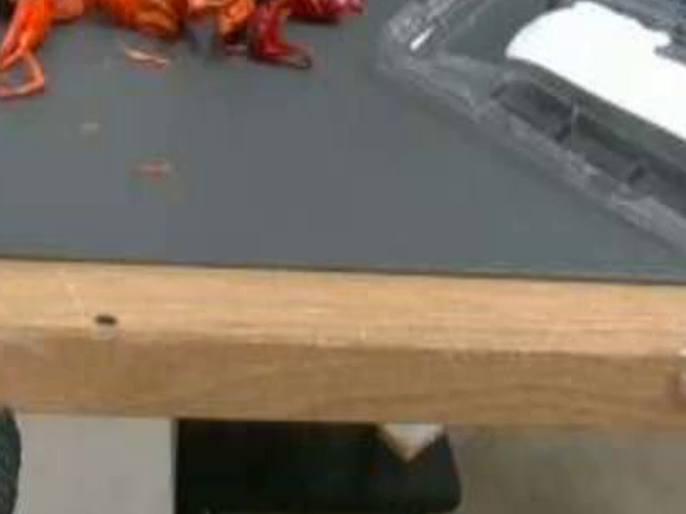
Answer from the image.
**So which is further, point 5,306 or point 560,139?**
point 560,139

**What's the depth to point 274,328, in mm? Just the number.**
224

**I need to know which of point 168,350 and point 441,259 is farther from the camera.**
point 441,259

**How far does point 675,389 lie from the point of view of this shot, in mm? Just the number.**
243

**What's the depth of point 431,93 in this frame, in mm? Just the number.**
354

